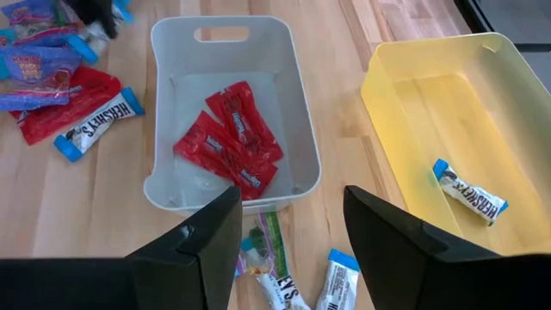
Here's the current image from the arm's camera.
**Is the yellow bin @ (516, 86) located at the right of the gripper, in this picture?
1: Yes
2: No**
1

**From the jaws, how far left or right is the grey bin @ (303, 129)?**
right 17 millimeters

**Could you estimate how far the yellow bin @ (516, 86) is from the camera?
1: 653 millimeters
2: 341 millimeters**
2

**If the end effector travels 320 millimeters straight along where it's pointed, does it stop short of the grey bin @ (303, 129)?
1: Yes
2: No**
2

